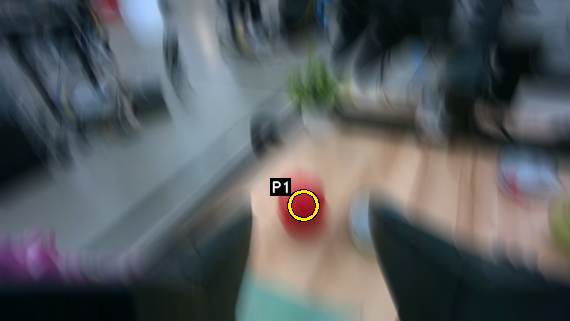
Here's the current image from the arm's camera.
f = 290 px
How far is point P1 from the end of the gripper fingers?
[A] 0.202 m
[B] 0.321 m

B

